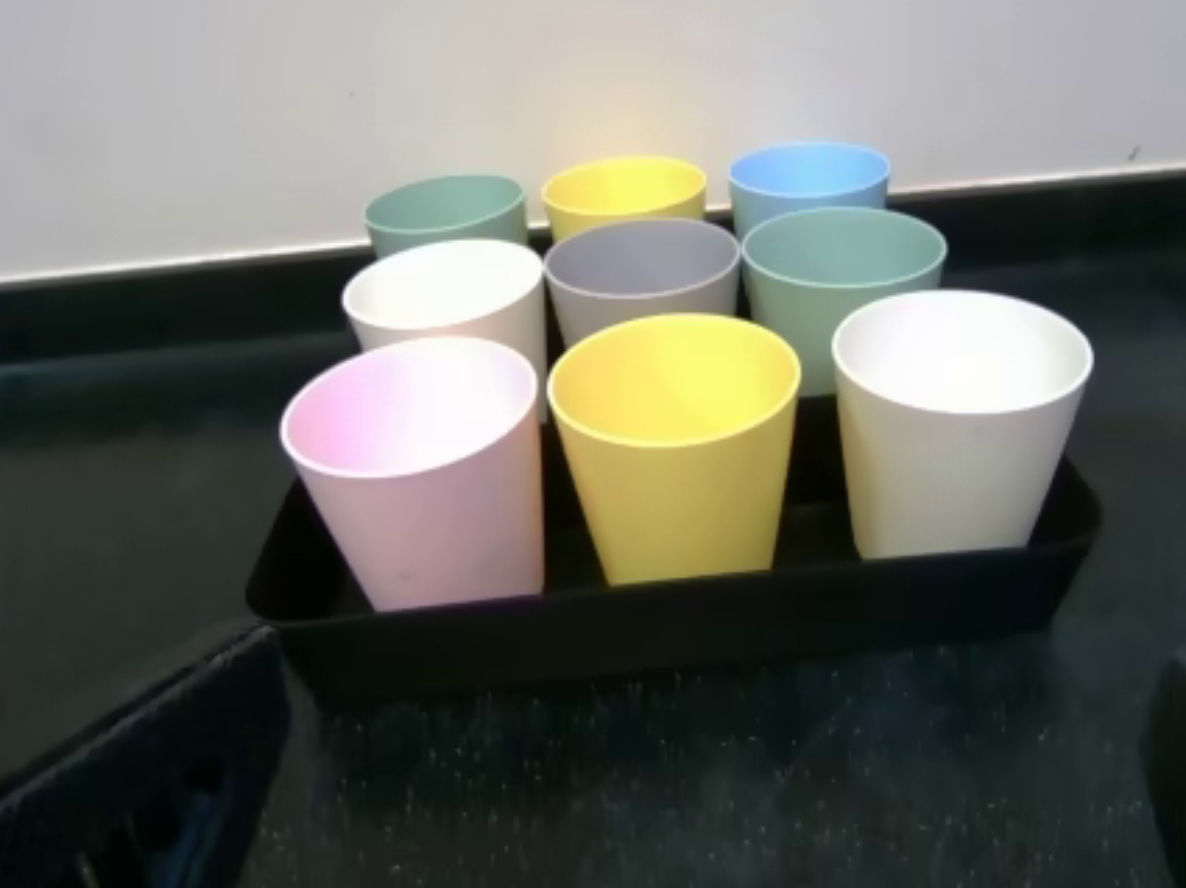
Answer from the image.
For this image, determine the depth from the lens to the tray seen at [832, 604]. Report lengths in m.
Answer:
About 0.271 metres from the camera.
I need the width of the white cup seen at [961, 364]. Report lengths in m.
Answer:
Around 0.065 metres, I'd say.
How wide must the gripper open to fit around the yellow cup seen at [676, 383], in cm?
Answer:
Around 6.2 centimetres across.
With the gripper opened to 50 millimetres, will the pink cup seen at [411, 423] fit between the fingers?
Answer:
No
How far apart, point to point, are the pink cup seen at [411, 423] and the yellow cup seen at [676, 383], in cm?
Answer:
Close to 8.6 centimetres.
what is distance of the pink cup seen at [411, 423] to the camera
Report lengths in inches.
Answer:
About 11.3 inches.
